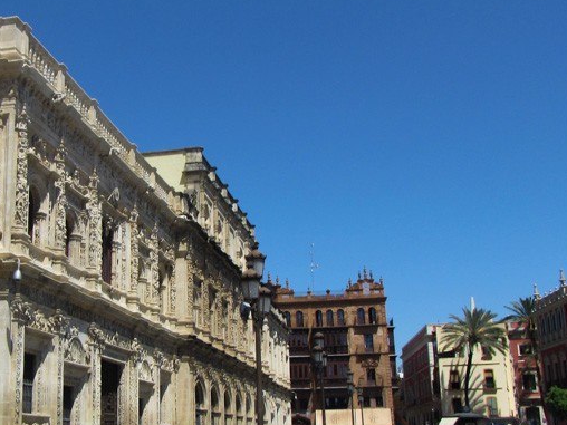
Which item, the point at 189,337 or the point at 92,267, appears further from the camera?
the point at 189,337

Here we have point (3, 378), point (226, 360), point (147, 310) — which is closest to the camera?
point (3, 378)

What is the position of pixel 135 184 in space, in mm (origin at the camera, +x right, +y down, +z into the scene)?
(-5191, -978, 28586)

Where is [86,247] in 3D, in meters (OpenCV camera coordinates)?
(-5.75, 1.01, 23.71)

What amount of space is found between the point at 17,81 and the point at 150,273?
12.0m

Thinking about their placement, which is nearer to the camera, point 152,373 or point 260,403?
point 260,403

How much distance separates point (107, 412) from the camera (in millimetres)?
25362

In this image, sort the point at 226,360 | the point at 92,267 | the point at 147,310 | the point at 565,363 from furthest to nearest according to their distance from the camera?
the point at 565,363 > the point at 226,360 > the point at 147,310 > the point at 92,267

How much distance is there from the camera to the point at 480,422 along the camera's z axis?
262 feet

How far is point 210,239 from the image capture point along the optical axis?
124 feet

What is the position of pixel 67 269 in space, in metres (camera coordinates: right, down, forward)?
(-5.82, 1.53, 21.87)

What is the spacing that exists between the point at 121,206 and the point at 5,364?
992cm

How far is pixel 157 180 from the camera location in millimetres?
31732

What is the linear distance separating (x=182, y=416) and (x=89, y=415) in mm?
9775

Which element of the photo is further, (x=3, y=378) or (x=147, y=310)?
(x=147, y=310)

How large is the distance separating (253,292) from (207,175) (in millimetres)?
21047

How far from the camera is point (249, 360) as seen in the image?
151ft

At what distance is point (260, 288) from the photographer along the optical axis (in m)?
19.4

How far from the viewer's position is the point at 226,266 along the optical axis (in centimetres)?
4170

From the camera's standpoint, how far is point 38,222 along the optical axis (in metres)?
20.9

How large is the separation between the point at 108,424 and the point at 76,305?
16.8 feet

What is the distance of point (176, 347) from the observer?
106 ft

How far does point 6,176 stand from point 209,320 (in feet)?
65.5
